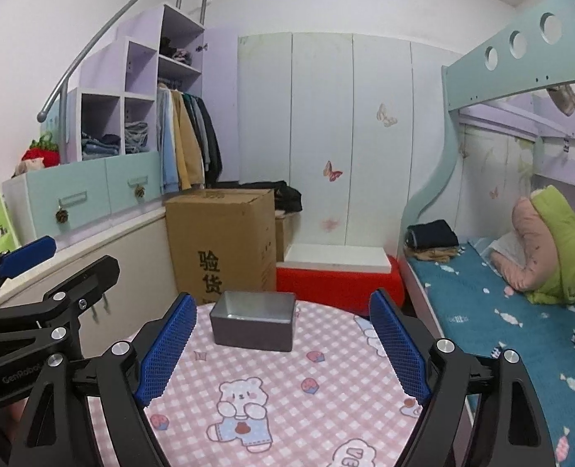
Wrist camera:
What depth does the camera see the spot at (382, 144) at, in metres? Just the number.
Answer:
1.52
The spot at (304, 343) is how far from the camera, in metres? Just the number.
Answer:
0.45
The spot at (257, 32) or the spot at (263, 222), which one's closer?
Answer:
spot at (263, 222)
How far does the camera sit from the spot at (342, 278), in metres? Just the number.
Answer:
1.45
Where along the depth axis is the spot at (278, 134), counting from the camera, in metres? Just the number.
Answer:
1.62
